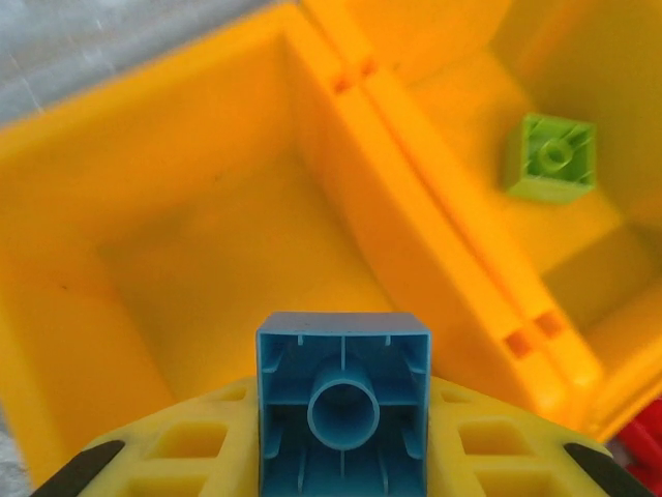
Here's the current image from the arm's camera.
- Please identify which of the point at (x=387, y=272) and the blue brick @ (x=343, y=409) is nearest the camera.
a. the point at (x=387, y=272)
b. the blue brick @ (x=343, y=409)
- b
